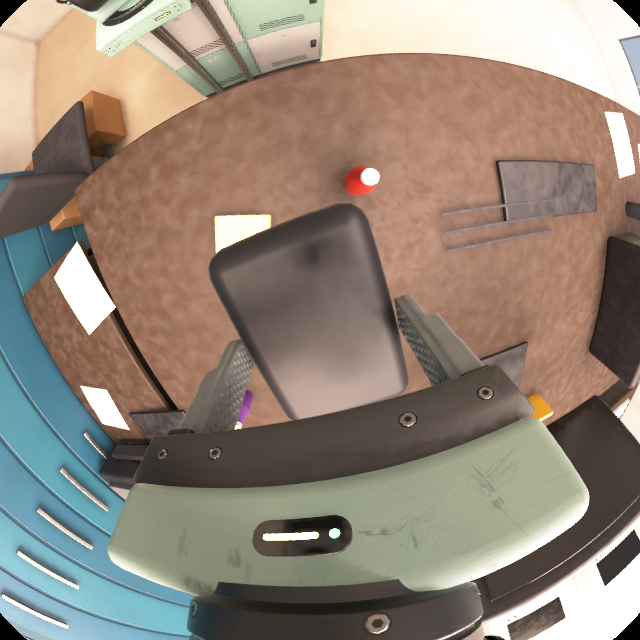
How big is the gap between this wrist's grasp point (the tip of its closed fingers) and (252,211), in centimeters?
48.1

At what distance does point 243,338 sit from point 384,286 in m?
0.08

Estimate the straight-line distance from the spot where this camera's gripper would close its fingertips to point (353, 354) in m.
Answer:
0.02

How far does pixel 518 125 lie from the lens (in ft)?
1.36

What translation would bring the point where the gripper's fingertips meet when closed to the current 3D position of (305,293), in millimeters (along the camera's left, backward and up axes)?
(7, 24, 21)

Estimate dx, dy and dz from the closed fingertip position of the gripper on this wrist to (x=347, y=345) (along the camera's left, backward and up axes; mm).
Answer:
(-15, 10, -6)

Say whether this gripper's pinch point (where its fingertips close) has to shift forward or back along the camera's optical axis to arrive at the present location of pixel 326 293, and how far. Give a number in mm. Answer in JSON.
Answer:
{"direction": "back", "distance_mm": 24}

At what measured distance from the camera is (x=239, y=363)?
140 mm

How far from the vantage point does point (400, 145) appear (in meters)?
0.47

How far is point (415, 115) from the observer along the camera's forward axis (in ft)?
1.43

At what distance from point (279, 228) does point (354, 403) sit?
0.376ft

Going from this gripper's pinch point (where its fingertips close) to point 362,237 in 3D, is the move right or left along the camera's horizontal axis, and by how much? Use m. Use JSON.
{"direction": "right", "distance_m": 0.020}

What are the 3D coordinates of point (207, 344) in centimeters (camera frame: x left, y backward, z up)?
(31.4, -68.3, -6.8)

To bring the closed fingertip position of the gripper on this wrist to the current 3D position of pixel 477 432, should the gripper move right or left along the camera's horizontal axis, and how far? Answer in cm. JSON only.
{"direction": "right", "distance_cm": 3.4}

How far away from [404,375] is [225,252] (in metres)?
0.13

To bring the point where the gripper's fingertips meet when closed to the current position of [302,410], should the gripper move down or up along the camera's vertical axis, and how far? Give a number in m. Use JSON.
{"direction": "down", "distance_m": 0.051}

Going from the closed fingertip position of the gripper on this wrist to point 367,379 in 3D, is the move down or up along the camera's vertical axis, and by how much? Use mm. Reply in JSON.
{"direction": "down", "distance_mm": 28}

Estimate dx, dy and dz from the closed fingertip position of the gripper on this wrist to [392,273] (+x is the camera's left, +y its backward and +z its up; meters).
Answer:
(-0.174, -0.454, 0.119)

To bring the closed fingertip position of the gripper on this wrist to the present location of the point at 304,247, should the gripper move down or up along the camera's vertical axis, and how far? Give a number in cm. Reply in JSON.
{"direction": "up", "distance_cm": 4.1}

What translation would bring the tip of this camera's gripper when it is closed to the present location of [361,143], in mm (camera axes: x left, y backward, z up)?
(-90, -320, 390)
